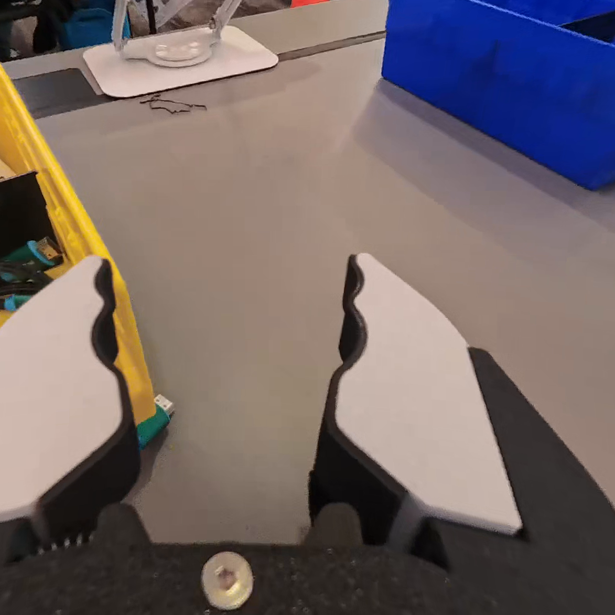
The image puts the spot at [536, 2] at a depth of 53.8 cm.
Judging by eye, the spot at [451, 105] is 45.9 cm from the camera.
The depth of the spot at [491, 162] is 41.1 cm.
